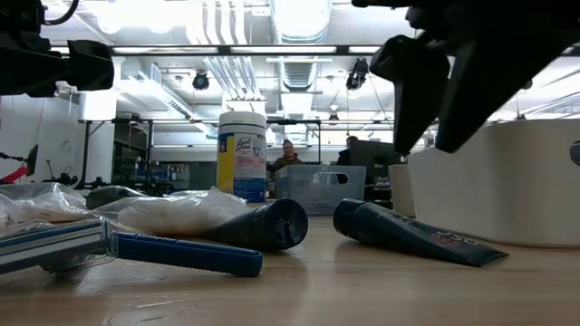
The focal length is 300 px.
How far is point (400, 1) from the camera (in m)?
0.21
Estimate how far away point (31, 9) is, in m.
0.33
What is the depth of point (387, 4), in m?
0.21
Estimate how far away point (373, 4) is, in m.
0.21
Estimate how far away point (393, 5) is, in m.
0.21
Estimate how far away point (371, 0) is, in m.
0.21
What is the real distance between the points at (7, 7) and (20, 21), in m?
0.02
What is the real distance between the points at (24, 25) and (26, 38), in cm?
1.8
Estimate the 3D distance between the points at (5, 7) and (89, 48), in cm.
7.9
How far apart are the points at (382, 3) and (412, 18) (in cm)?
2.6
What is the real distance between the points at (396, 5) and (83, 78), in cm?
35.4
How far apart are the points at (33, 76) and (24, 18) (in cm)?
9.7
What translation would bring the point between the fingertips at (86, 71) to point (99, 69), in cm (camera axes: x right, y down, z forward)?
-0.3, -1.1, 2.5
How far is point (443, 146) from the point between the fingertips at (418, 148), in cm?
2.9
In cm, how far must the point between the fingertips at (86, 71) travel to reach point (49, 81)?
3.5
